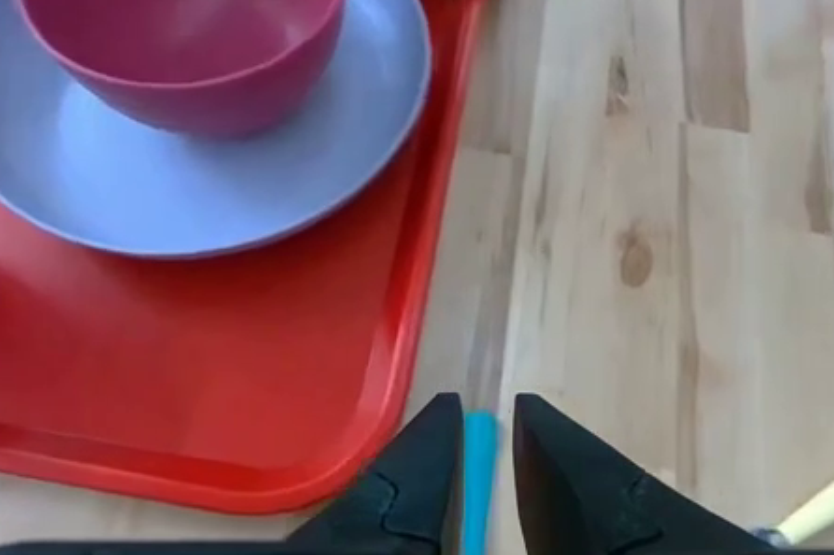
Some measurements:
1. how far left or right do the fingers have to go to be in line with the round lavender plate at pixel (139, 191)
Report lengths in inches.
6.8 inches left
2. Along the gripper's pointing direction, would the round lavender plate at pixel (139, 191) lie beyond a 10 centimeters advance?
Yes
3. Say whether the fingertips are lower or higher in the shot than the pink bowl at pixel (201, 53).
Lower
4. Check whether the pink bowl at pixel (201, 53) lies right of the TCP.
No
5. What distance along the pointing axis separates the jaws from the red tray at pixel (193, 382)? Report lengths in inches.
6.6 inches
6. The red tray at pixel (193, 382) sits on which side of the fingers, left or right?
Left
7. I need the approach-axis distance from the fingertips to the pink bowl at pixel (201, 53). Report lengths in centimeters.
28.3 centimeters
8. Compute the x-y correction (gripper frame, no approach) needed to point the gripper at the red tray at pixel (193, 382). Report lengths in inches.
5.1 inches left, 2.8 inches down
